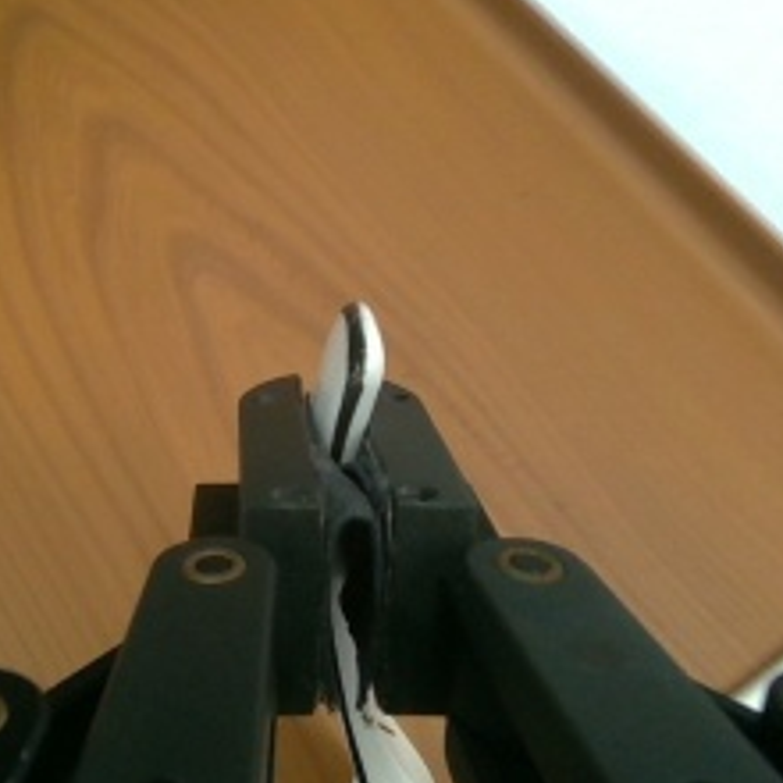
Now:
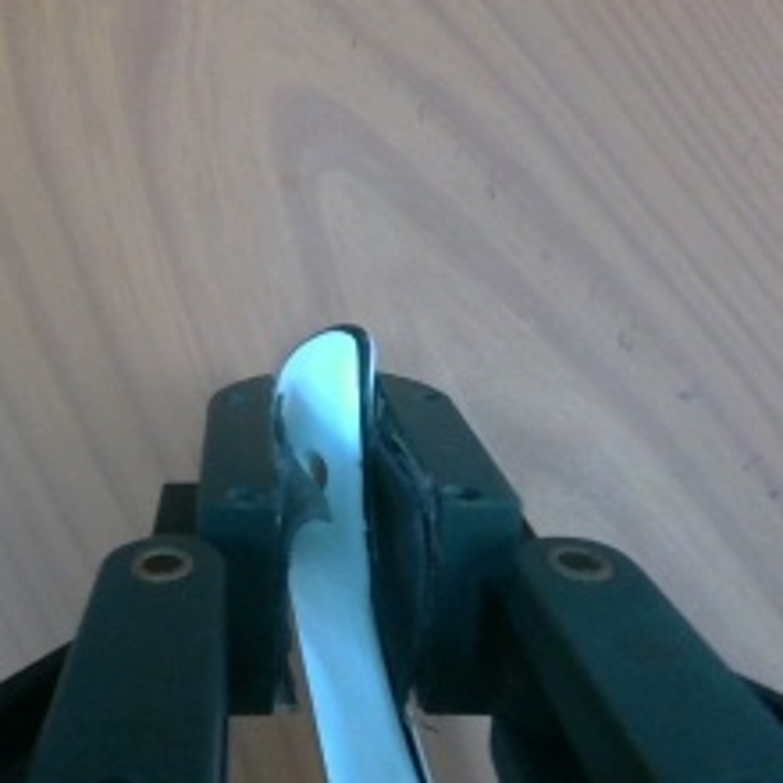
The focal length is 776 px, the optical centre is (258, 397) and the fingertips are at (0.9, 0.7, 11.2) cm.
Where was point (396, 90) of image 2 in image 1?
[236, 228]
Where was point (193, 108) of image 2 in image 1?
[122, 247]
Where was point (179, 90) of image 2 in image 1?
[114, 238]
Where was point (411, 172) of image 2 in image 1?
[247, 271]
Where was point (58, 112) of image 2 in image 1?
[46, 256]
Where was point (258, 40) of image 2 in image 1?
[157, 207]
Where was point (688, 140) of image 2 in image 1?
[404, 241]
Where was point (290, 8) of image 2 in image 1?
[174, 188]
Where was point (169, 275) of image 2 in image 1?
[115, 345]
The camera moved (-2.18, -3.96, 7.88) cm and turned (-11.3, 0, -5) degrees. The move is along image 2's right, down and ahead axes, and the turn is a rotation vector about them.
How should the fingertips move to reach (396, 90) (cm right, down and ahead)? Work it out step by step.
Same point in image 1: (236, 228)
Lens distortion: small
Corrected for the turn = (236, 228) rotated by (11.3, 0, 5) degrees = (257, 57)
Parallax in x = 257 - 396 = -139 px
Pixels from centre = 257 - 258 = -1 px
Depth = (focal length * move right - pixels from centre * move ahead) / parallax = (776 * (-2.18) - (-1) * 7.88) / (-139) = (-1691.68 - (-7.88)) / (-139) = -1683.8 / (-139) = 12.1 cm
Right of the camera = (x - centre x) * depth / focal length = (396 - 258) * 12.1 / 776 = 2.2 cm
Down from the camera = (y - centre y) * depth / focal length = (90 - 397) * 12.1 / 776 = -4.8 cm
Offset = (right, down, depth) - fingertips = (2.2, -4.8, 12.1) - (0.9, 0.7, 11.2) = (1.3, -5.5, 0.9) cm
Between the fingers? no
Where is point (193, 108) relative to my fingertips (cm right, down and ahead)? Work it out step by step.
Same point in image 1: (122, 247)
Lens distortion: small
Corrected for the turn = (122, 247) rotated by (11.3, 0, 5) degrees = (135, 67)
Parallax in x = 135 - 193 = -58 px
Pixels from centre = 135 - 258 = -123 px
Depth = (focal length * move right - pixels from centre * move ahead) / parallax = (776 * (-2.18) - (-123) * 7.88) / (-58) = (-1691.68 - (-969.24)) / (-58) = -722.44 / (-58) = 12.5 cm
Right of the camera = (x - centre x) * depth / focal length = (193 - 258) * 12.5 / 776 = -1.0 cm
Down from the camera = (y - centre y) * depth / focal length = (108 - 397) * 12.5 / 776 = -4.7 cm
Offset = (right, down, depth) - fingertips = (-1.0, -4.7, 12.5) - (0.9, 0.7, 11.2) = (-1.9, -5.4, 1.3) cm
Between the fingers? no
